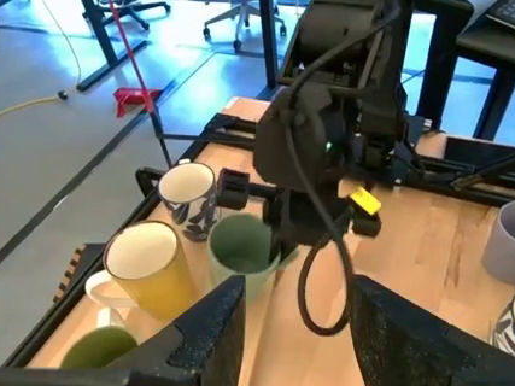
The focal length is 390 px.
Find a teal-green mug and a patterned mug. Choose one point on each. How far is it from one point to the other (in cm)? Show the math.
Teal-green mug: pixel (240, 234), depth ≈ 50.4 cm
Patterned mug: pixel (187, 182), depth ≈ 57.9 cm
Difference in the image plane ≈ 11.1 cm
Depth difference = 57.9 − 50.4 = 7.5 cm
Total distance = √(difference in the image plane² + depth difference²) = √(11.1² + 7.5²) = 13.4 cm
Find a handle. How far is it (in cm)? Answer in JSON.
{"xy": [101, 278], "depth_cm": 48.2}
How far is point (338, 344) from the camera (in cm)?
54.5
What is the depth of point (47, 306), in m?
1.63
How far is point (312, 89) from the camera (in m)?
0.29
